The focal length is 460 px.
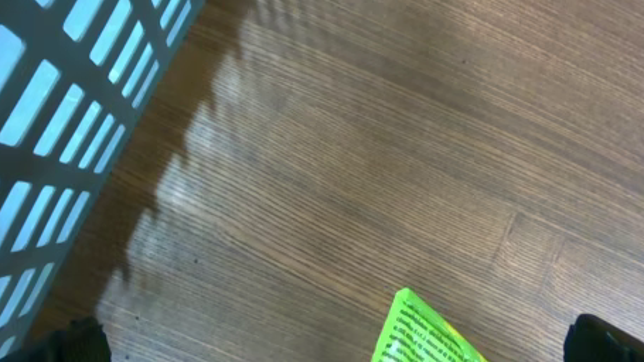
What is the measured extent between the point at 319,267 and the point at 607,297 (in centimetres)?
18.9

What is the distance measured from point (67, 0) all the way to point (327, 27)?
0.19m

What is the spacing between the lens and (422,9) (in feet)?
1.00

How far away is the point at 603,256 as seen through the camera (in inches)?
11.52

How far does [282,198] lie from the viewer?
0.28 metres

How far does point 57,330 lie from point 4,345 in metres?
0.06

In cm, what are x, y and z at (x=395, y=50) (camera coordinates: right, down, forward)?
(4.9, -8.6, 30.0)

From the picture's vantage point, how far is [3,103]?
0.13 m

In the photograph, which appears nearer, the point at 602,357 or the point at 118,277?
the point at 602,357

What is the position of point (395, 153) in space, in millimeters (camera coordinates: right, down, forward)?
(47, -18, 291)

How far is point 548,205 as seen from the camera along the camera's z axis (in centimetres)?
29.4

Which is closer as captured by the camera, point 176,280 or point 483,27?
point 176,280

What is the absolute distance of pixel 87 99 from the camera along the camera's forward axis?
0.17 m

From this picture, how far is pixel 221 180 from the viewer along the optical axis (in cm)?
28.1

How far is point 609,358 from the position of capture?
0.08m

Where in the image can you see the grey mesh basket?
[13, 108]

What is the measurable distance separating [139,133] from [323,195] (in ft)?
0.39

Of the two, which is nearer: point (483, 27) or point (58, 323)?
point (58, 323)
